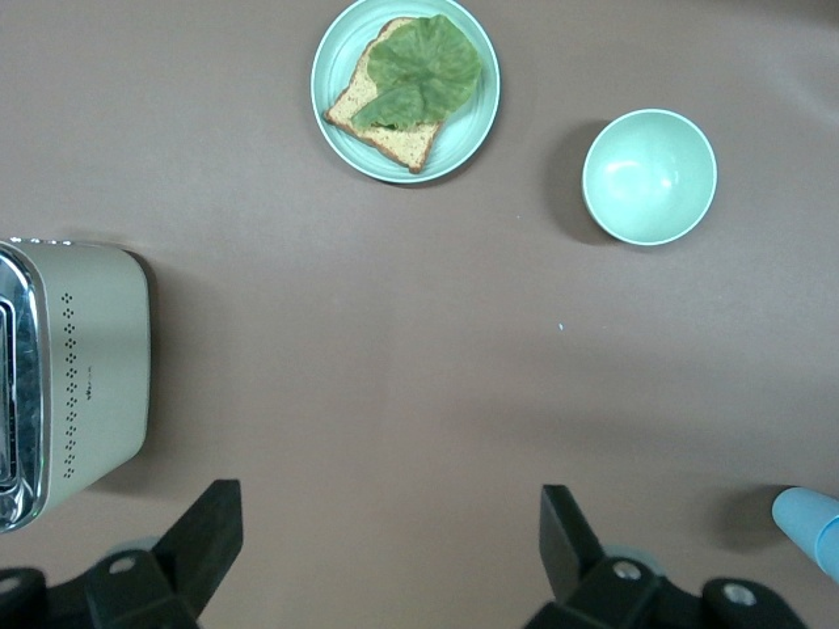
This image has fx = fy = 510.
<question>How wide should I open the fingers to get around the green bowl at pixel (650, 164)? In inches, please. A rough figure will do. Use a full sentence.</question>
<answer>The green bowl at pixel (650, 164) measures 5 inches across.</answer>
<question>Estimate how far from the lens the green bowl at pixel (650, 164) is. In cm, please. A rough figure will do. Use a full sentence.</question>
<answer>From where the picture was taken, the green bowl at pixel (650, 164) is about 54 centimetres away.</answer>
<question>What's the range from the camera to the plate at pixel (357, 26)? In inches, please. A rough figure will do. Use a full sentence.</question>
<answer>The plate at pixel (357, 26) is at a depth of 21 inches.</answer>
